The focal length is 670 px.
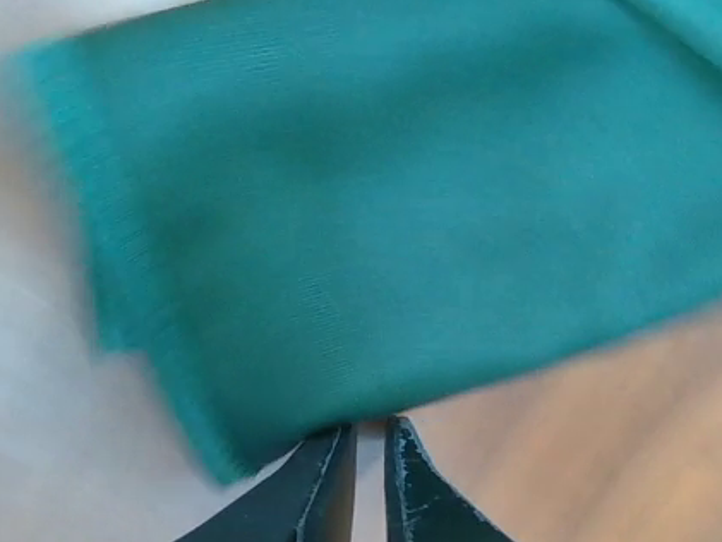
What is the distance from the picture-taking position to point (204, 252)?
0.436 feet

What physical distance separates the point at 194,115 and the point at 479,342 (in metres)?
0.074

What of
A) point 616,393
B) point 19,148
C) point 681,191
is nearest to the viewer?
point 19,148

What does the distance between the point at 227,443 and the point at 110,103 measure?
0.071m

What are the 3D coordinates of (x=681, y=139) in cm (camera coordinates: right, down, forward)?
(6.8, -2.8, 14.0)

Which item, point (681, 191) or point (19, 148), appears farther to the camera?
point (681, 191)

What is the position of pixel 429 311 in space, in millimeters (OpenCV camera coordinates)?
(15, 9, 143)

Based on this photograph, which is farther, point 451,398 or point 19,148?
point 451,398

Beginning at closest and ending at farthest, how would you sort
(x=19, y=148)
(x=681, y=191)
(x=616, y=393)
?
(x=19, y=148)
(x=681, y=191)
(x=616, y=393)

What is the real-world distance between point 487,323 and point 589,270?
0.082 feet

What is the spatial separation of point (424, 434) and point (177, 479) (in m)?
0.057

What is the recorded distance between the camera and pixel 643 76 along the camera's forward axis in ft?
0.445

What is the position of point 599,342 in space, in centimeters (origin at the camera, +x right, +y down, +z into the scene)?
(5.5, 1.6, 14.9)

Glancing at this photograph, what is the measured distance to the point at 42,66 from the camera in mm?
117

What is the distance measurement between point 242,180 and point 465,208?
0.045 meters

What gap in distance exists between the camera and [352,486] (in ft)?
0.480

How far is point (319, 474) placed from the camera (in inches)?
4.08

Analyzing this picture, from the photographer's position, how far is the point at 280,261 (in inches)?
5.36

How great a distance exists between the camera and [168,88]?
0.402 ft

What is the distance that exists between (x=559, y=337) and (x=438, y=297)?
0.098 ft

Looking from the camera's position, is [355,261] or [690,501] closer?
[355,261]

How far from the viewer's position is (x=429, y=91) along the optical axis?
130 millimetres

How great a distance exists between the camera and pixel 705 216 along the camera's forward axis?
5.69 inches
